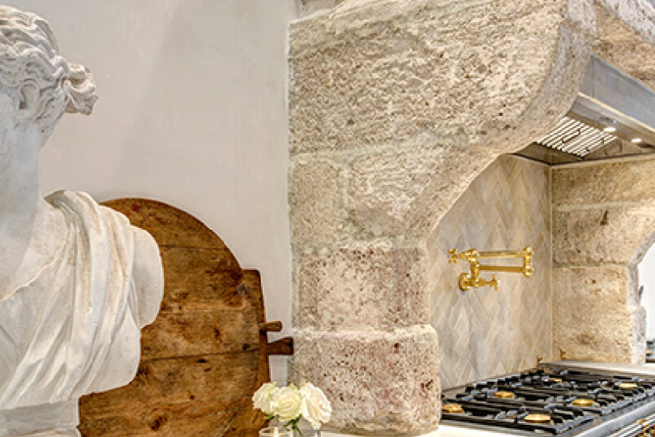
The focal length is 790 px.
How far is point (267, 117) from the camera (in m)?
1.937
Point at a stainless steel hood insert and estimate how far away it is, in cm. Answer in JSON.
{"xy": [614, 122], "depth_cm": 233.1}
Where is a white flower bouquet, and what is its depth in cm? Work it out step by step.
Location: (293, 406)
Edges: (255, 392), (327, 419)
Apparent size = √((327 - 255)² + (419 - 392)²) = 77 px
Physical size ≈ 15.4 cm
Depth = focal length · physical size / apparent size = 790 · 15.4 / 77 = 158.0 cm
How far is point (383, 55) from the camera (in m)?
1.811
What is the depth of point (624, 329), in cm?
289.4
